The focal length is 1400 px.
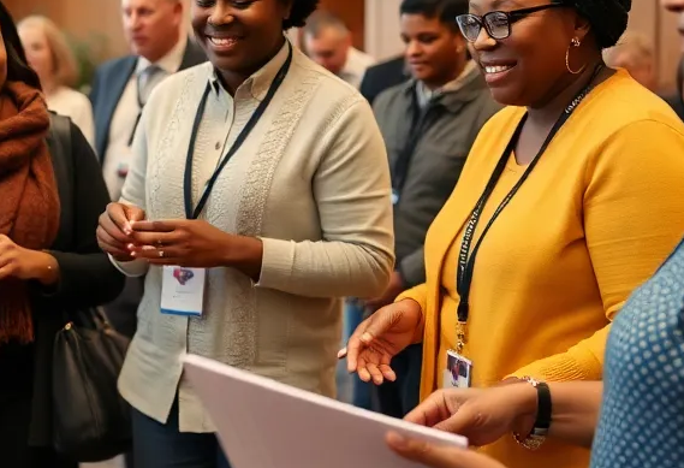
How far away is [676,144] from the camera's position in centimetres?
195

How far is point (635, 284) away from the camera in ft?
6.25

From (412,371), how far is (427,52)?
101 centimetres

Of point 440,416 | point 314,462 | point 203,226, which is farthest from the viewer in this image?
point 203,226

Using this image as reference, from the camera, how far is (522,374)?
191cm

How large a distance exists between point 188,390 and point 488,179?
0.77m

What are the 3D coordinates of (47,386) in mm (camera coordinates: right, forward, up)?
(-573, 2714, -299)

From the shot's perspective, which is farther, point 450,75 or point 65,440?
point 450,75

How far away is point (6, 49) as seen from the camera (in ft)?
9.32

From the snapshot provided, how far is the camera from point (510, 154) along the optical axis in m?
2.17

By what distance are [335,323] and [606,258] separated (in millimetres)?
917

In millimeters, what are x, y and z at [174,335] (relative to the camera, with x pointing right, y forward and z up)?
(-318, 2675, -193)

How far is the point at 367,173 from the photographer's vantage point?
267 centimetres

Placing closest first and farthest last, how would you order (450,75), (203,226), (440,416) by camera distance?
(440,416), (203,226), (450,75)

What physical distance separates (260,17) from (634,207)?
980mm

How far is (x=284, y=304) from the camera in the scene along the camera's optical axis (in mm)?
2643

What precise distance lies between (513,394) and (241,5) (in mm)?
1114

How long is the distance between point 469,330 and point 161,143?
94cm

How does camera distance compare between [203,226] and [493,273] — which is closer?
[493,273]

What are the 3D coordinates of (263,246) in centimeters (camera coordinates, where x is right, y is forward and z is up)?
(-14, 254, -2)

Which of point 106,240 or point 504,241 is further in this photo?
point 106,240

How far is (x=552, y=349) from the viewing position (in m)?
2.01

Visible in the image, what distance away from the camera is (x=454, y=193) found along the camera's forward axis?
224cm
